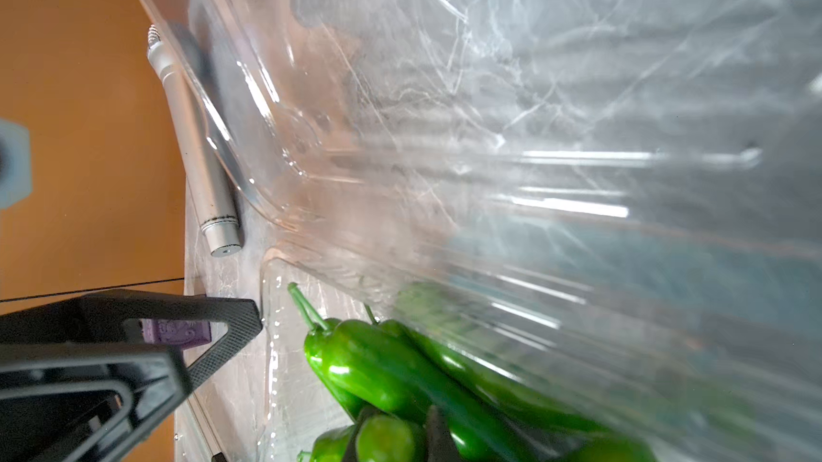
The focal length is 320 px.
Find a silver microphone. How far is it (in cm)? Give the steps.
Location: (215, 207)
Opposite edges: (164, 42), (229, 254)
Size in pixels = √((229 - 164)² + (254 - 42)²) = 222 px
Actual size ≈ 20.6 cm
Distance = focal length · actual size / size in pixels = 320 · 20.6 / 222 = 29.7 cm
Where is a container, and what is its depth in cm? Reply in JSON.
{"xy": [572, 142], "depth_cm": 10.4}
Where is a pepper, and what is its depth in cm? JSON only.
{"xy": [371, 363], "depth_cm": 11.5}
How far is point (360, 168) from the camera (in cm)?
17.7
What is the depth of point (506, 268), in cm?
12.2
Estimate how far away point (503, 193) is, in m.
0.12
